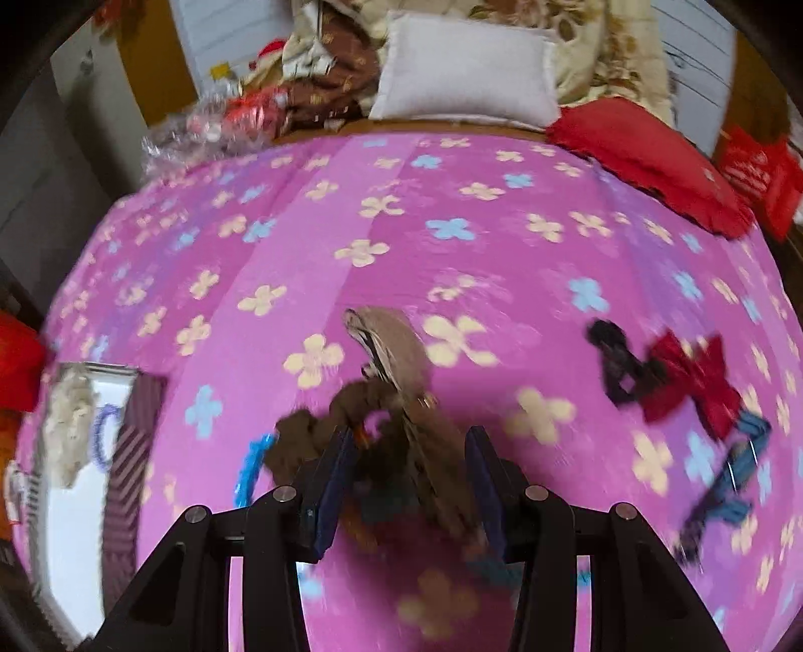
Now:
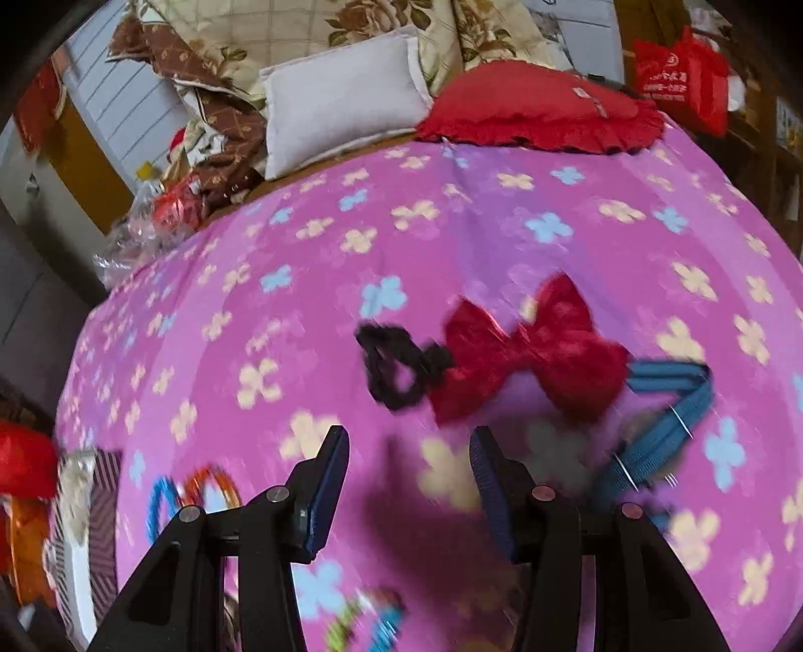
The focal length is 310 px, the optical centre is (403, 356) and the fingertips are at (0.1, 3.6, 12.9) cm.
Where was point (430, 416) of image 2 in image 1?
[638, 415]
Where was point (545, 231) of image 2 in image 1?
[687, 288]
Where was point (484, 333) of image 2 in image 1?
[680, 361]
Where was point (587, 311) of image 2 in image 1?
[725, 365]
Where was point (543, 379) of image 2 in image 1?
[701, 405]
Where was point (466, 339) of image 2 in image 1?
[670, 362]
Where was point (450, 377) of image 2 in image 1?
[661, 388]
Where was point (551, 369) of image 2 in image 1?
[709, 399]
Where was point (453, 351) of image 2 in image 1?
[664, 368]
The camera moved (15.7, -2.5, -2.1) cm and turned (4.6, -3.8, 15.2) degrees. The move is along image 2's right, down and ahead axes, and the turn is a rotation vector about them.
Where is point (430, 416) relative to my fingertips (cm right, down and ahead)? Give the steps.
Match in image 1: (638, 415)
Lens distortion: too large to triangulate
Estimated depth ≈ 16.6 cm
Right of the camera = (x - centre x) * depth / focal length = (430 - 403) * 16.6 / 310 = 1.4 cm
Down from the camera = (y - centre y) * depth / focal length = (416 - 356) * 16.6 / 310 = 3.2 cm
From the fingertips = (right, down, depth) - fingertips = (1.4, 3.2, 16.6) - (0.1, 3.6, 12.9) = (1.3, -0.4, 3.7) cm
Would closing now pinch that exact spot? no
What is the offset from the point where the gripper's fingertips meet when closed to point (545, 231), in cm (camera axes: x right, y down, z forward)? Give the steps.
Match in image 1: (687, 288)
Lens distortion: too large to triangulate
Estimated depth ≈ 21.6 cm
Right of the camera ≈ 11.5 cm
Down from the camera ≈ -10.0 cm
From the fingertips = (right, down, depth) - fingertips = (11.5, -10.0, 21.6) - (0.1, 3.6, 12.9) = (11.4, -13.6, 8.7) cm
Would closing now pinch that exact spot? no
